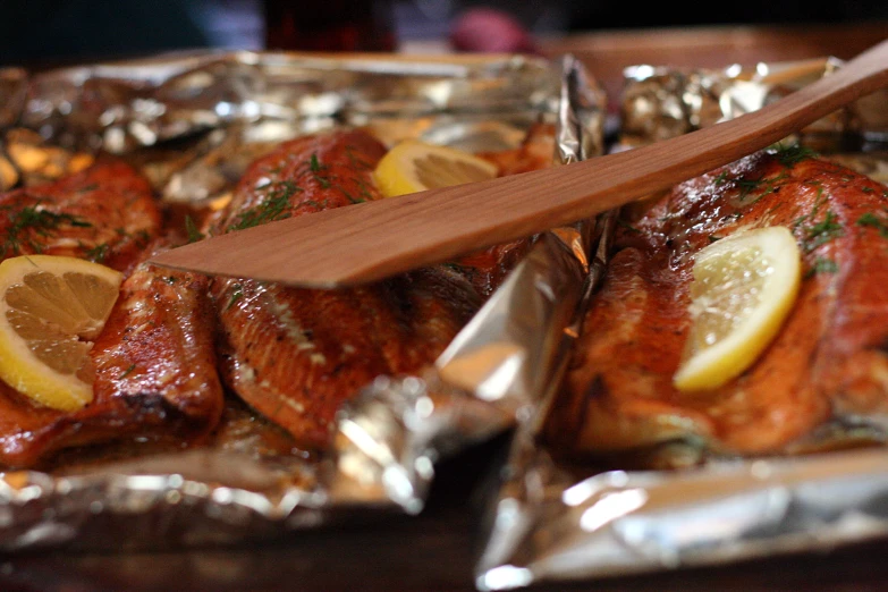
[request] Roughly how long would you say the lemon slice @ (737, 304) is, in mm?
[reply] The estimated length of the lemon slice @ (737, 304) is 60 mm.
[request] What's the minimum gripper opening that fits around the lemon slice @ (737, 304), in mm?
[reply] The lemon slice @ (737, 304) has a width of 32 mm.
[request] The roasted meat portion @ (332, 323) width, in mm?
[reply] From the image, the width of the roasted meat portion @ (332, 323) is estimated at 92 mm.
